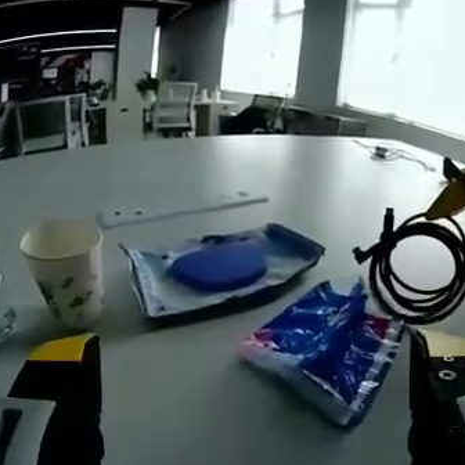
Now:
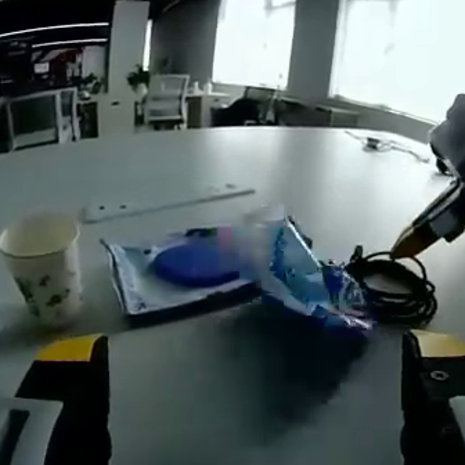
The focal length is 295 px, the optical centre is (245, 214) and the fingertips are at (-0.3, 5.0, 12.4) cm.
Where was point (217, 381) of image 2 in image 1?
[233, 383]
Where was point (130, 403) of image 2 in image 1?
[151, 402]
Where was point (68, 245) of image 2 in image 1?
[91, 249]
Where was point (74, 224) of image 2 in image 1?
[96, 229]
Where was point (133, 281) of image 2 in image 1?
[152, 285]
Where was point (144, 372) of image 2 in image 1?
[162, 374]
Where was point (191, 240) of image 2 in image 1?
[207, 246]
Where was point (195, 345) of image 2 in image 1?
[213, 347]
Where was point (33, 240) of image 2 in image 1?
[56, 243]
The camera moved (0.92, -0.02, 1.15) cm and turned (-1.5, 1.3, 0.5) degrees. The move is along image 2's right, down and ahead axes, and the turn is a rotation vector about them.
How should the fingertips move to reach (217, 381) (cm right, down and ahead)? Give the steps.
In image 1: (233, 383)
Lens distortion: too large to triangulate
Estimated depth: about 18.5 cm
Right of the camera: about -2.0 cm
Down from the camera: about 11.9 cm
From the fingertips = (right, down, depth) - fingertips = (-2.0, 11.9, 18.5) - (-0.3, 5.0, 12.4) = (-1.7, 6.9, 6.1) cm
If I closed now, would that point be between the fingertips? no
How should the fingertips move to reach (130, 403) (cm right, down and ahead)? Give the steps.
In image 1: (151, 402)
Lens distortion: too large to triangulate
Estimated depth: about 15.7 cm
Right of the camera: about -7.7 cm
Down from the camera: about 12.7 cm
From the fingertips = (right, down, depth) - fingertips = (-7.7, 12.7, 15.7) - (-0.3, 5.0, 12.4) = (-7.4, 7.7, 3.3) cm
If I closed now, would that point be between the fingertips? no
